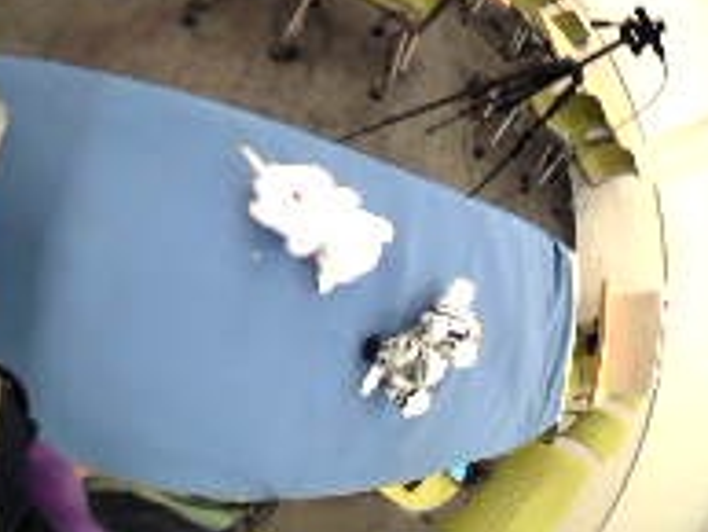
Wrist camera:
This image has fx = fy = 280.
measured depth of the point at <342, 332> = 33.0cm
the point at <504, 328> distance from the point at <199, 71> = 143.7cm
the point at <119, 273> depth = 21.0cm
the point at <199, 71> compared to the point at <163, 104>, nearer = the point at <163, 104>
